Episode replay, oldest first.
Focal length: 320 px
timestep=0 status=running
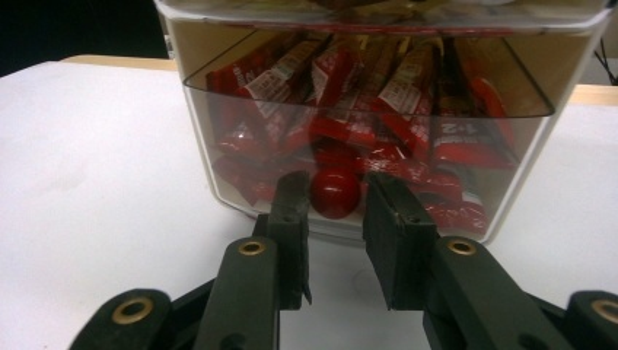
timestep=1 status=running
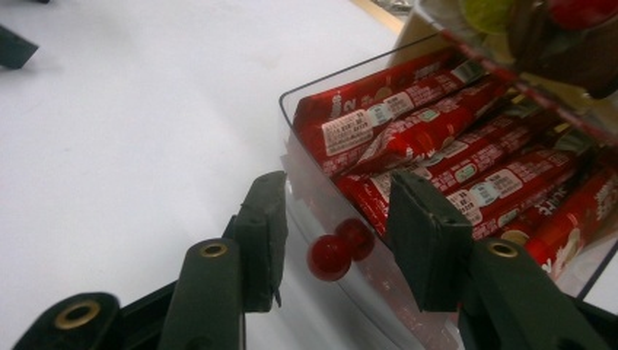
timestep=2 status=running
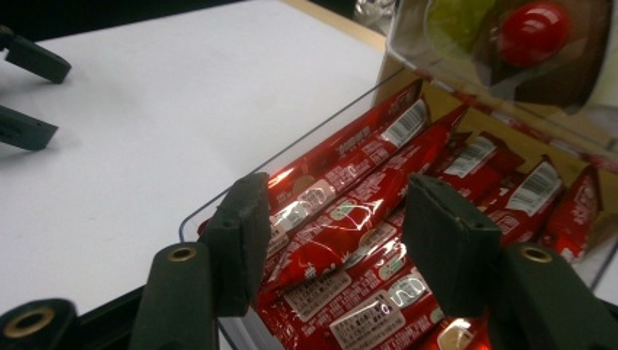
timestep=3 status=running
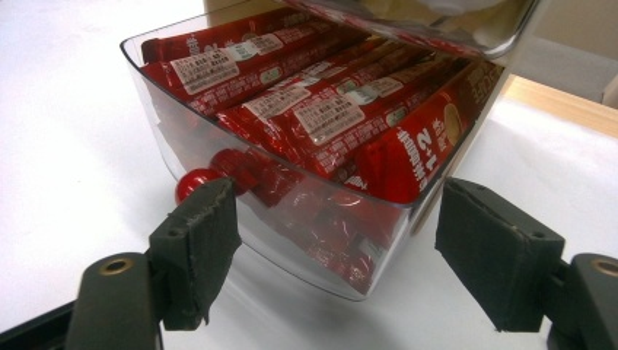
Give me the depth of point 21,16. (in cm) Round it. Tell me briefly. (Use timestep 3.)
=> Looks like 31 centimeters.
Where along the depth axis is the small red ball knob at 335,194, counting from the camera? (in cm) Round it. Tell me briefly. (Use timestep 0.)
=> 9 centimeters from the camera.
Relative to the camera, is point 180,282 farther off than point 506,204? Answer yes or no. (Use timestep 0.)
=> yes
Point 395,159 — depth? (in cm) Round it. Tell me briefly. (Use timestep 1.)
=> Estimated at 14 centimeters.
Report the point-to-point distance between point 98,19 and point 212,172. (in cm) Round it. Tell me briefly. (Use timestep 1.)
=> Around 19 centimeters, point to point.
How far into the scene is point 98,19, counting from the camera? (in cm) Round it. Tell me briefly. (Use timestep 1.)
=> About 26 centimeters from the camera.
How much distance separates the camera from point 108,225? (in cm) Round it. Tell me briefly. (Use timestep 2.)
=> Roughly 19 centimeters from the viewpoint.
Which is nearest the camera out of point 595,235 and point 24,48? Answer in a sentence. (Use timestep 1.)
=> That would be point 595,235.
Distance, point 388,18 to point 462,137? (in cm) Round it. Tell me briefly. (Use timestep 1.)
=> Approximately 30 centimeters.
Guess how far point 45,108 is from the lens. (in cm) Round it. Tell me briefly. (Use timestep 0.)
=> About 28 centimeters.
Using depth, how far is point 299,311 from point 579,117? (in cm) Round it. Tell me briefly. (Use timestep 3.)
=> About 32 centimeters, straight-line.
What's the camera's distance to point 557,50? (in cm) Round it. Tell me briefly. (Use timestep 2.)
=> About 9 centimeters from the camera.
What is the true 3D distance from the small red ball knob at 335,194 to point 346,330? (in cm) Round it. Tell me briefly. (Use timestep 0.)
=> 7 centimeters or so.
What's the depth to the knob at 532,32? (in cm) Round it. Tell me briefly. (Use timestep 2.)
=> Around 9 centimeters.
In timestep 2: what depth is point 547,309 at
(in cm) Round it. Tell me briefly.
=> About 5 centimeters from the camera.
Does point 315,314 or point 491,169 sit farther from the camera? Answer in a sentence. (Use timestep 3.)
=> Point 491,169 is deeper.
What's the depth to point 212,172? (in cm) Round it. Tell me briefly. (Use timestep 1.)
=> 19 centimeters from the camera.
